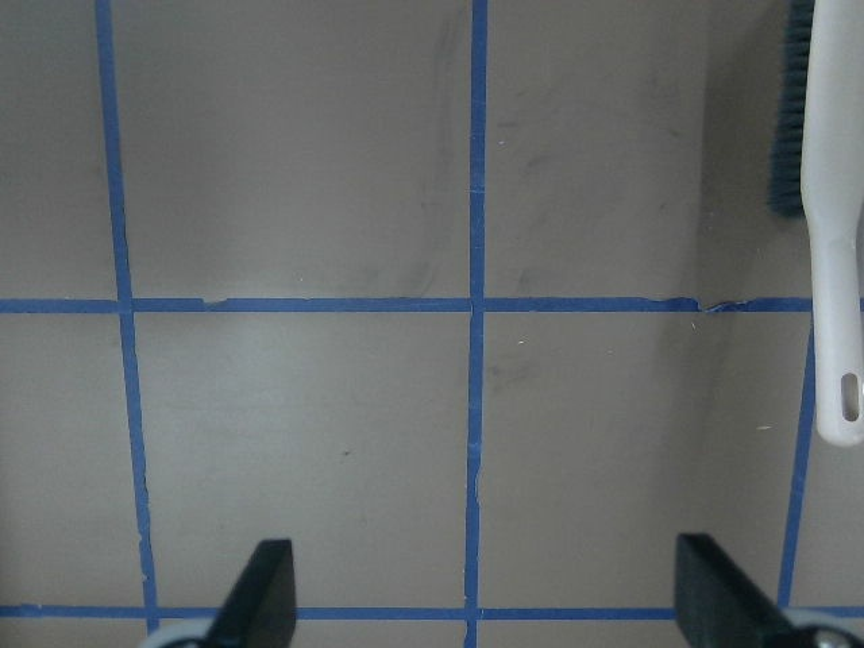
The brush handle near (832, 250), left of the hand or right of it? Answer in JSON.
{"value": "right"}
